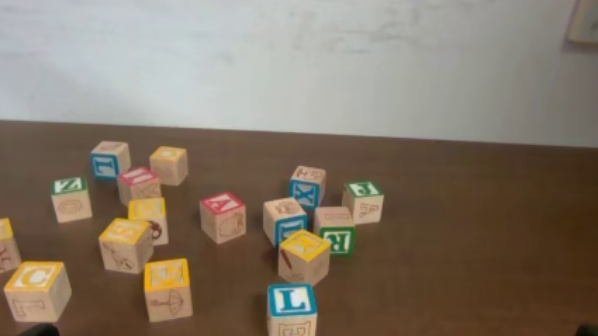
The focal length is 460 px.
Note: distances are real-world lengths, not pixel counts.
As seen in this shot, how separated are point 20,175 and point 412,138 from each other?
1.621ft

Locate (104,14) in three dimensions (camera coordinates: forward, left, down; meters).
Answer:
(0.569, 0.242, -0.191)

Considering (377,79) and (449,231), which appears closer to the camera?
(449,231)

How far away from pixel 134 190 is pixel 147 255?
0.09 meters

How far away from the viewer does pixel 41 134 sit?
599 millimetres

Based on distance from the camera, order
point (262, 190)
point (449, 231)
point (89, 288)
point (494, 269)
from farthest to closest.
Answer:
1. point (262, 190)
2. point (449, 231)
3. point (494, 269)
4. point (89, 288)

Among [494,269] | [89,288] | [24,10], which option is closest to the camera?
[89,288]

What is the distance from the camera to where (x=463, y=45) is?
0.59 metres

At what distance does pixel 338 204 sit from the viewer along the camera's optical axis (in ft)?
1.57

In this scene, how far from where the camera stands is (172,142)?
0.60 metres

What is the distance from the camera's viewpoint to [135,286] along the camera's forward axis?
0.35m

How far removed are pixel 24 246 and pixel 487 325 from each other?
386 millimetres

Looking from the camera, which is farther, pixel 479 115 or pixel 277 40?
pixel 479 115

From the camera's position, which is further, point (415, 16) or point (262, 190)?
point (415, 16)

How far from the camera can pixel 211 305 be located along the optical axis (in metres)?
0.34

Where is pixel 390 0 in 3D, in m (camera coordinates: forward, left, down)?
(0.562, -0.110, -0.202)

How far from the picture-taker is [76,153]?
554 mm

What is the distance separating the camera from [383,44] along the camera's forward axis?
1.925 ft

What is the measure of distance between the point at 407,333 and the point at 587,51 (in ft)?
1.55

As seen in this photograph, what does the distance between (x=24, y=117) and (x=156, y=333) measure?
1.546ft

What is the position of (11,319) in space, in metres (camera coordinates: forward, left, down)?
(0.315, 0.205, 0.109)

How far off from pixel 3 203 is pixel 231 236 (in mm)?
240

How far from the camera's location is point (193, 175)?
0.52m
